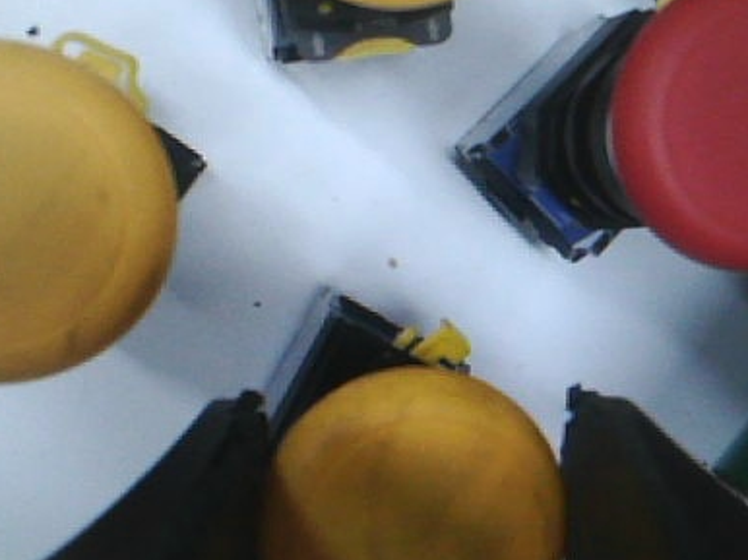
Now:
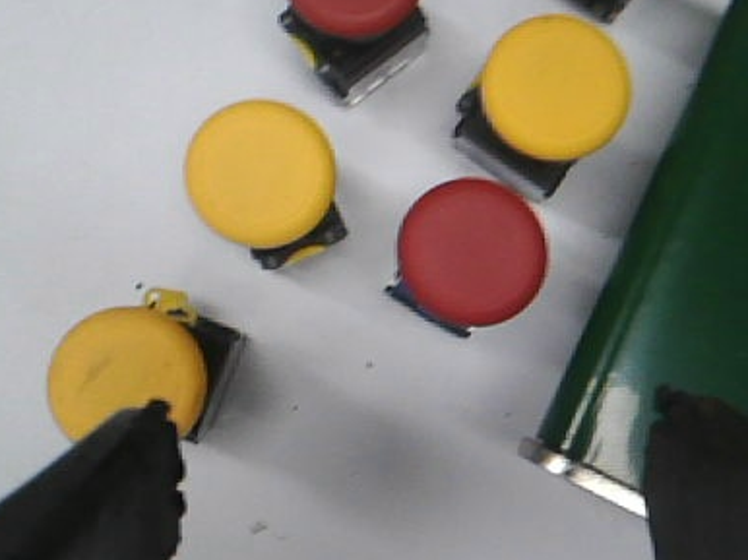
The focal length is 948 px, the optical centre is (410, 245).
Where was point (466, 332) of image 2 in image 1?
[577, 251]
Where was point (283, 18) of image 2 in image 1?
out of view
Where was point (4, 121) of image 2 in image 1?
out of view
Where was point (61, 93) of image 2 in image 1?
out of view
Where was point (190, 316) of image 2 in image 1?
[135, 107]
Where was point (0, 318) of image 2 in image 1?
out of view
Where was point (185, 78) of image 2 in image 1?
out of view
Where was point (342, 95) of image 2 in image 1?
out of view
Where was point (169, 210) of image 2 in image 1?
out of view
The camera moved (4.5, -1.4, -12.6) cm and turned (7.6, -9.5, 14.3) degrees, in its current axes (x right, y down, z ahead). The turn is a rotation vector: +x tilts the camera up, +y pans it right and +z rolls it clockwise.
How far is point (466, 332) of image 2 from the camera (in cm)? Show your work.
Same point in image 1: (577, 251)
Lens distortion: small
Corrected for the turn = (577, 251) rotated by (-7.6, 9.5, -14.3) degrees = (758, 316)
Disparity in x = 758 - 466 = 292 px
Pixels from centre = 758 - 410 = 348 px
Depth = (focal length * move right - pixels from centre * move ahead) / disparity = (948 * 4.5 - 348 * (-12.6)) / 292 = (4266 - (-4384.8)) / 292 = 8650.8 / 292 = 29.6 cm
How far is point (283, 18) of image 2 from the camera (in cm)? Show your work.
Same point in image 1: out of view, so can't triangulate
Depth: about 28.2 cm
